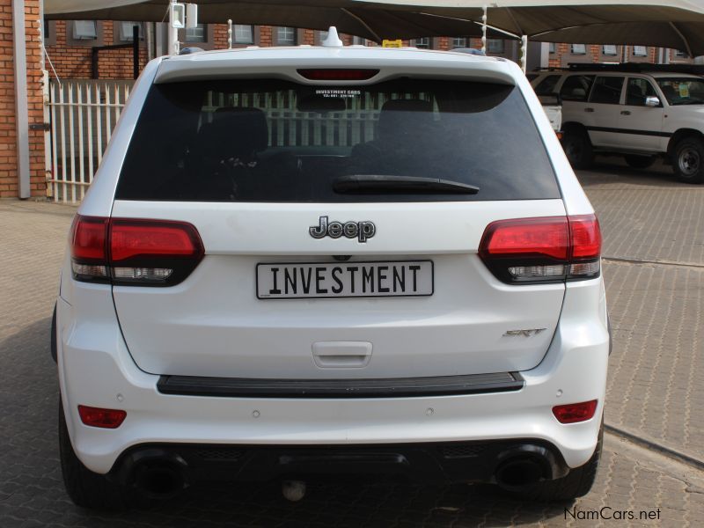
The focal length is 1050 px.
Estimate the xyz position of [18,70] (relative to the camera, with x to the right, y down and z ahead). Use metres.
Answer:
(-4.36, -2.52, 13.73)

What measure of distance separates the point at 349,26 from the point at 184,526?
71.3 feet

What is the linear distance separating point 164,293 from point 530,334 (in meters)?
1.15

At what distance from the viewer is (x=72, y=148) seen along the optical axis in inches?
535

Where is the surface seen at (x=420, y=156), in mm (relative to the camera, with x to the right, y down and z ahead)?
(216, -342, 3330)

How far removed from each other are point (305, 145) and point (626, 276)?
22.3 feet

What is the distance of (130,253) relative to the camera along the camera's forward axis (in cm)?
323

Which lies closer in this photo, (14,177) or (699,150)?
(14,177)

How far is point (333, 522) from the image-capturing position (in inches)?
155

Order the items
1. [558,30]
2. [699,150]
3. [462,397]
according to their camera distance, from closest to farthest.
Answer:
[462,397], [699,150], [558,30]

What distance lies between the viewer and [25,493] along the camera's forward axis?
4.20m

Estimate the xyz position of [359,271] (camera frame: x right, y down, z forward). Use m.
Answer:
(0.02, 0.02, 3.23)

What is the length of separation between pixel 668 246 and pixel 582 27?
47.1ft

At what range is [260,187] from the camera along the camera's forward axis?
3262 mm

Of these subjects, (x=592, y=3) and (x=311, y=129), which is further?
(x=592, y=3)

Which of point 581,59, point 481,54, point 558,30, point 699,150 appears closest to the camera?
point 481,54

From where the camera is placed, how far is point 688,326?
747 cm

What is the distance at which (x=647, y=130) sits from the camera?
19.0 metres

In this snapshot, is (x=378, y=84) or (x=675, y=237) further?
(x=675, y=237)

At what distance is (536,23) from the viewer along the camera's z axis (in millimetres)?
21375

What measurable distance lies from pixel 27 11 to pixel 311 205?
11.8 m

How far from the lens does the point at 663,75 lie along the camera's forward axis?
1930 cm

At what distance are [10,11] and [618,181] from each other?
10758 millimetres
